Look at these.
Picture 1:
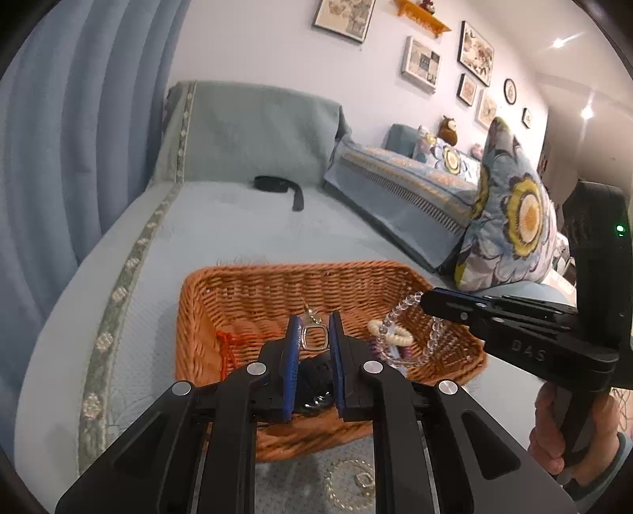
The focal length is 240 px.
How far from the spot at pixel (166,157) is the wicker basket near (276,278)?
Approximately 871 mm.
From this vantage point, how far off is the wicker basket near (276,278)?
About 269 mm from the camera.
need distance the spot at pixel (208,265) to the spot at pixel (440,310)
Somewhere around 331 mm.
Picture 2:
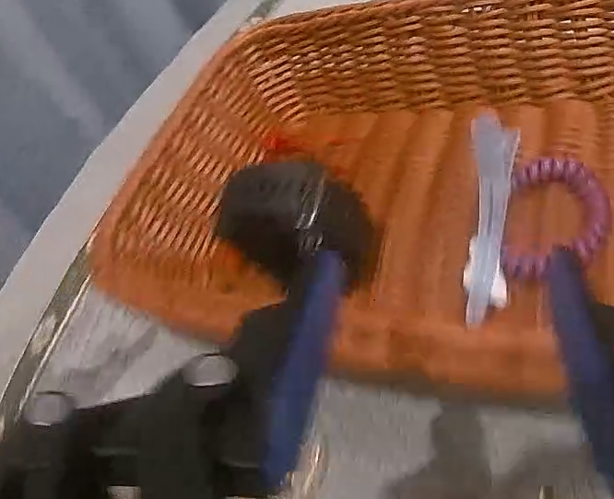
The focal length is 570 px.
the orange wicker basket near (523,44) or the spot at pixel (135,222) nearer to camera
The orange wicker basket near (523,44) is closer.
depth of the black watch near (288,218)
The black watch near (288,218) sits about 206 mm away.
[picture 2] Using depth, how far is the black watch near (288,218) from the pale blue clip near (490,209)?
Straight line: 78 mm.
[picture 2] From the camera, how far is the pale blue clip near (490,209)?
213 mm, roughly.
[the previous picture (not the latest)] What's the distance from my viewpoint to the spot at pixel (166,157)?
I'd estimate 785 mm.
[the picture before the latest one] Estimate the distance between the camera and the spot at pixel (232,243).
Approximately 439 mm.
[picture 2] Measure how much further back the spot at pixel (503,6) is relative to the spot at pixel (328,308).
Just about 133 mm.
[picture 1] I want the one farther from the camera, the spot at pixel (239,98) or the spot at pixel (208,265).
That would be the spot at pixel (239,98).
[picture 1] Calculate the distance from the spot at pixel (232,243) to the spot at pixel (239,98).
The distance is about 778 mm.
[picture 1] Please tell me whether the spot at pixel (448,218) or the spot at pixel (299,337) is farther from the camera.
The spot at pixel (448,218), it's more distant.
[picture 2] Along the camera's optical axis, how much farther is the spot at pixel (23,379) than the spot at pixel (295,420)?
The spot at pixel (23,379) is farther by 270 mm.
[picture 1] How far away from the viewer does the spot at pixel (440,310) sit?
Somewhere near 157 mm.
